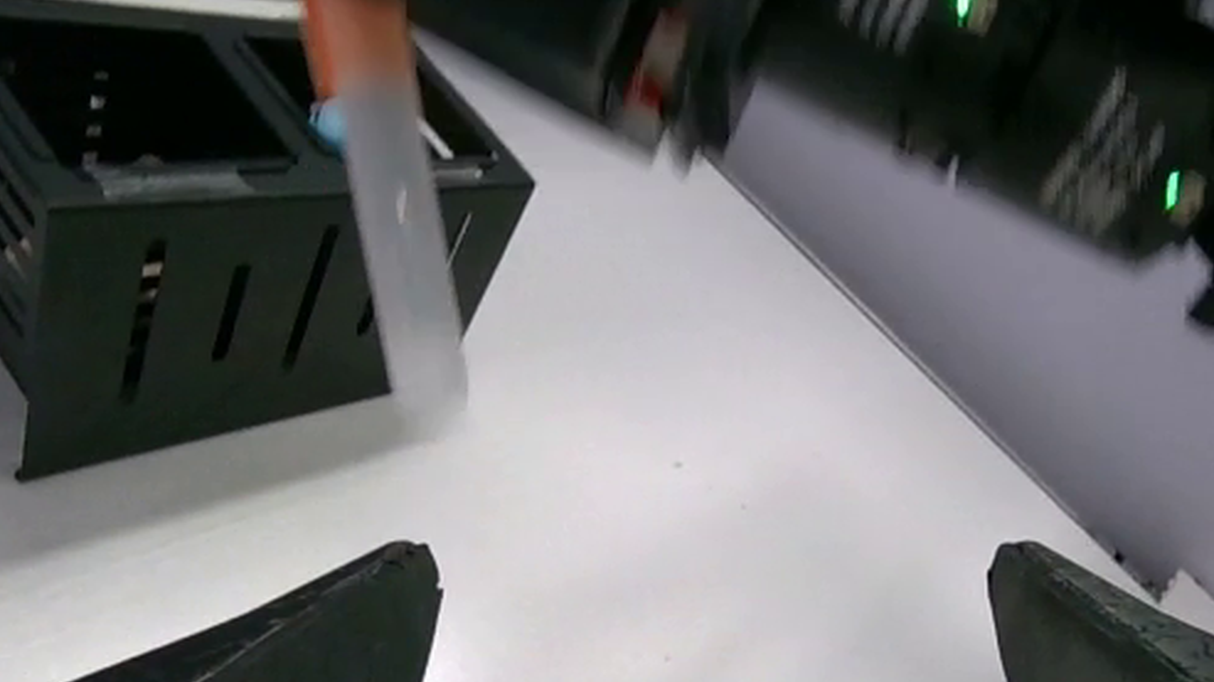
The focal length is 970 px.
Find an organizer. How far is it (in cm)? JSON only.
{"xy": [158, 262], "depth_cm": 31.0}
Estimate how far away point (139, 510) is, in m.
0.359
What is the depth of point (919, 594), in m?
0.580
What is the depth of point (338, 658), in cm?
11.5
